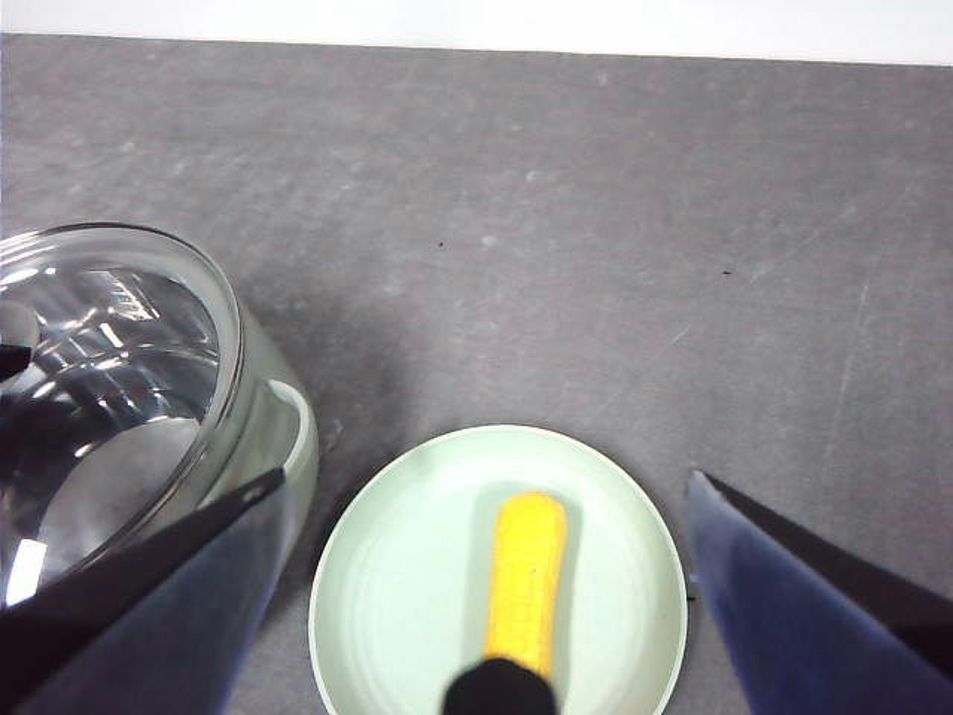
If this photo were turned upside down, which would then appear lower in it: the lid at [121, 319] or the corn?
the lid
If I'm facing the camera, should I look to my left or right of the corn to find the lid?
right
To drag the corn away from the lid, should I pull it rightward in the picture?
yes
After mirroring the image left-to-right, which would appear higher, the lid or the corn?
the lid
